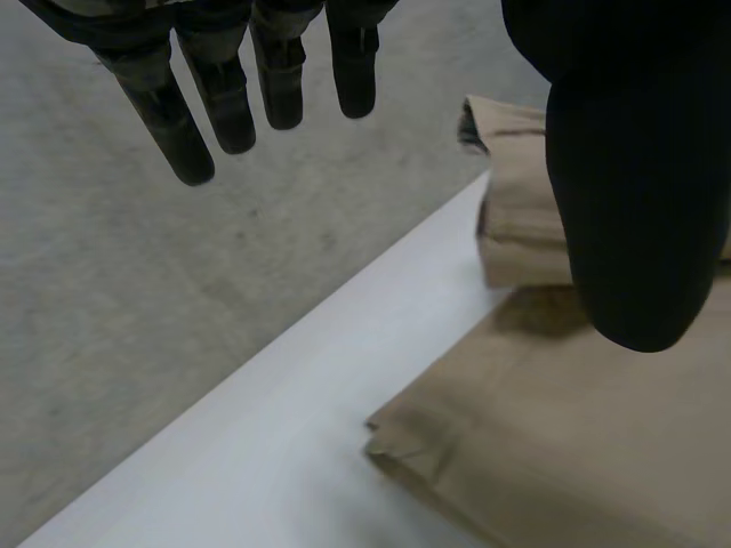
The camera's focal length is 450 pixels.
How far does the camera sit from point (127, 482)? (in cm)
about 49.4 centimetres
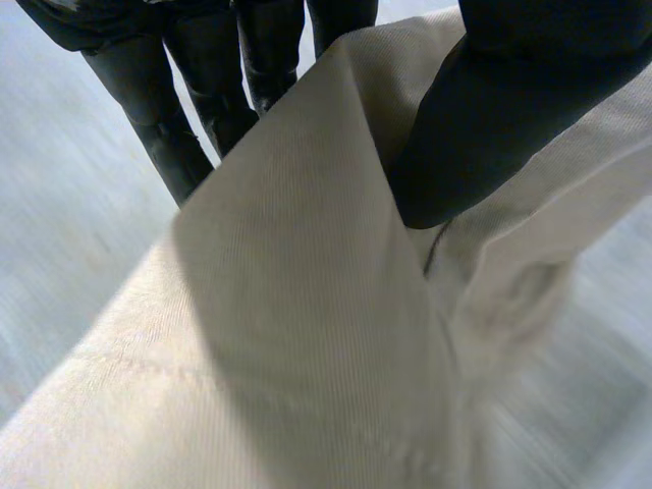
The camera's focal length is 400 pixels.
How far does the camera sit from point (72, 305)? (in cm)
about 73.1 centimetres
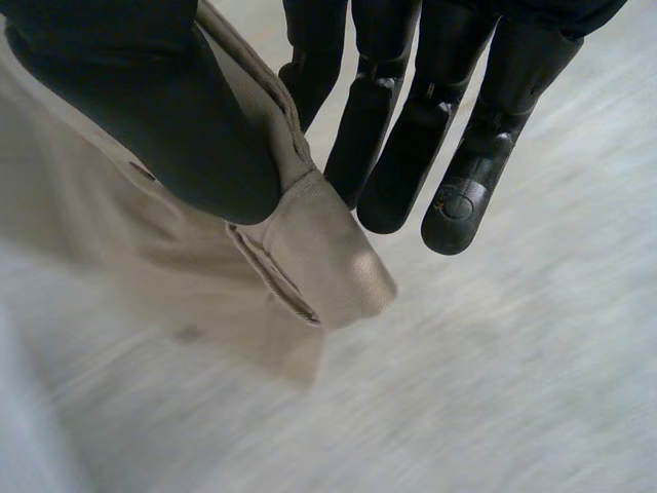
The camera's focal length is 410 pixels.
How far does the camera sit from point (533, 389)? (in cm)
about 56.3 centimetres
